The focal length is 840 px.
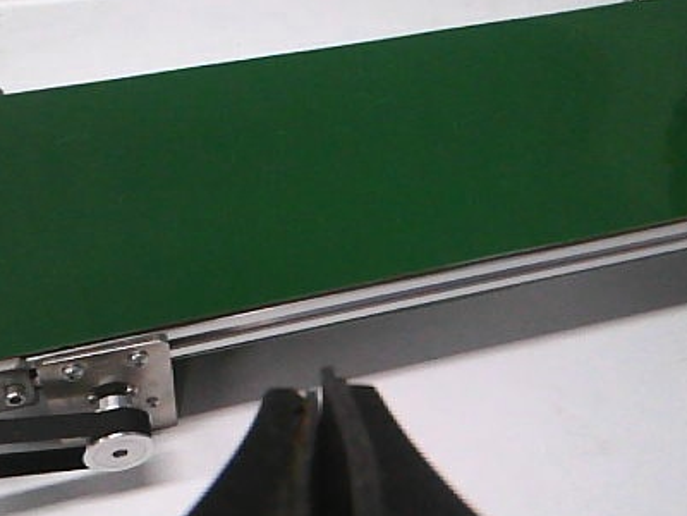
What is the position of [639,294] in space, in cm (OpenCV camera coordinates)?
(15.2, 1.9, 44.4)

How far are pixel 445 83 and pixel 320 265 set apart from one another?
13.4 centimetres

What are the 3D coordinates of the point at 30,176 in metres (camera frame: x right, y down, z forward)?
(-0.139, -0.036, 0.371)

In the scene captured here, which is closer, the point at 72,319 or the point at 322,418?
the point at 322,418

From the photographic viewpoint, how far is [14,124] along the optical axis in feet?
1.283

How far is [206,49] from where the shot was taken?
0.545 meters

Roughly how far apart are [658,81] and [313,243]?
21.1 cm

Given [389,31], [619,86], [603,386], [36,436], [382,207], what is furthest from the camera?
[389,31]

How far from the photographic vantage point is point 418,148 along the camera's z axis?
1.306ft

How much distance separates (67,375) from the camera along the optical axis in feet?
1.055

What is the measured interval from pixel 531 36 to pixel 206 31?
21.7 centimetres

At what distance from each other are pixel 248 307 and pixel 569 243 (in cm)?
14.0

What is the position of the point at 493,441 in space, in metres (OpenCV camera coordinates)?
(0.068, 0.083, 0.386)

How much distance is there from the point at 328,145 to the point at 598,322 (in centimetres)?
16.3

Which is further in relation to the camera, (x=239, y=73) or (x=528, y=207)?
(x=239, y=73)

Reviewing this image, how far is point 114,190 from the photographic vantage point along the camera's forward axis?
1.215 feet

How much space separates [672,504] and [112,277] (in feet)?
0.842

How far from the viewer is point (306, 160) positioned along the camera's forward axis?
389 mm

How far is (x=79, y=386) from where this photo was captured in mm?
327

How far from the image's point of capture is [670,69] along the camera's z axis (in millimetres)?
449

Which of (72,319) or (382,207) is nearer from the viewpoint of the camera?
(72,319)

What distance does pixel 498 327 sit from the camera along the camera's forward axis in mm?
425

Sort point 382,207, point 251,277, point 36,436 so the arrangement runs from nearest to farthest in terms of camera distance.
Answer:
point 36,436, point 251,277, point 382,207
